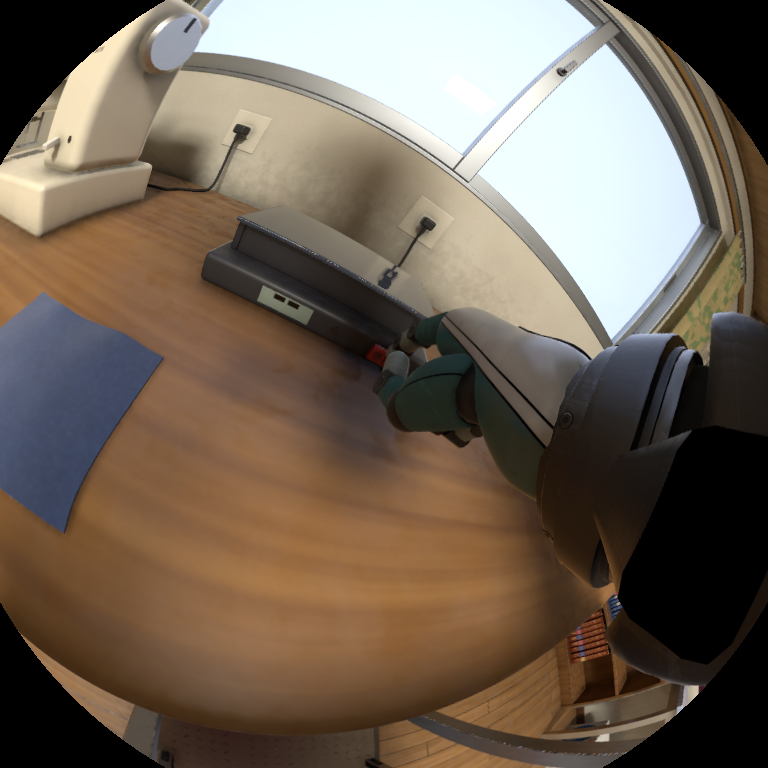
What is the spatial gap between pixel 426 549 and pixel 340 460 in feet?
0.27

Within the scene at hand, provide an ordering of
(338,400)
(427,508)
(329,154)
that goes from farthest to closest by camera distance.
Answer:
(329,154)
(338,400)
(427,508)

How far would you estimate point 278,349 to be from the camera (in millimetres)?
195

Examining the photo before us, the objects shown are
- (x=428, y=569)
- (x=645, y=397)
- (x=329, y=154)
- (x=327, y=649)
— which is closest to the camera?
(x=645, y=397)

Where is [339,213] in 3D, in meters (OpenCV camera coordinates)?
(-0.086, -0.330, 0.438)

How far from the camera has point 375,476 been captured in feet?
0.55

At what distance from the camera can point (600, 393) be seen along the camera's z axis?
38 millimetres

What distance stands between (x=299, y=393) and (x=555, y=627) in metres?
0.32

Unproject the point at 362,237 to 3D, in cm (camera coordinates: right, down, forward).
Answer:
(-4.3, -29.1, 47.3)

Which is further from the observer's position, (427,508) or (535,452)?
(427,508)

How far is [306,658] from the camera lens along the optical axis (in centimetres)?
6.8

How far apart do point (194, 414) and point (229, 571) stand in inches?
3.30

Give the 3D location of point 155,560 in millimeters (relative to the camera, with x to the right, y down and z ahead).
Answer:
(-94, 73, 63)

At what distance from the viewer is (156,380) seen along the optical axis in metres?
0.11

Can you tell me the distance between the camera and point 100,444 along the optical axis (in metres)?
0.07

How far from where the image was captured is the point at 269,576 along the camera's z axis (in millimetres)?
90

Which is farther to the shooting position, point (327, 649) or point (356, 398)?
point (356, 398)

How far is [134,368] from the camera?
105 millimetres

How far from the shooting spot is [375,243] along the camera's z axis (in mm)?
482

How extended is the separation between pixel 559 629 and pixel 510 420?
0.916ft

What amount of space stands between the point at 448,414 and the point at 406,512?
0.333 ft

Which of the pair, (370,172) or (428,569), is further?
(370,172)

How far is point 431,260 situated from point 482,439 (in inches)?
15.28
